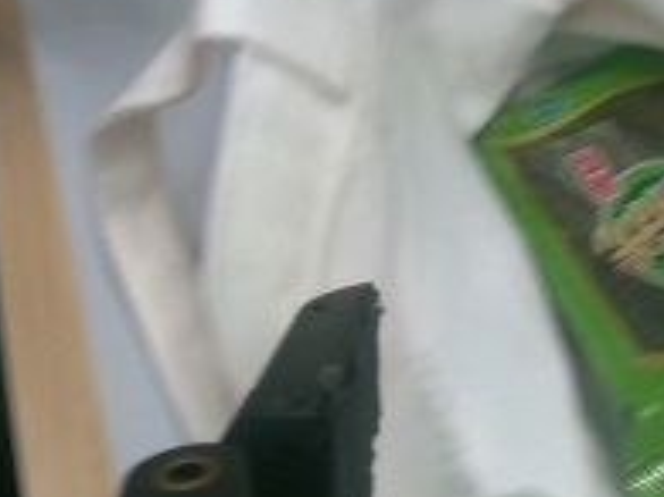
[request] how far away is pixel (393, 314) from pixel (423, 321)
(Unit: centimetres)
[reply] 0.9cm
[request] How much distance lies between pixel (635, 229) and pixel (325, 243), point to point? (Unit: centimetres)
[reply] 10.7cm
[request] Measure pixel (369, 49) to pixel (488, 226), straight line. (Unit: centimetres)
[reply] 6.1cm
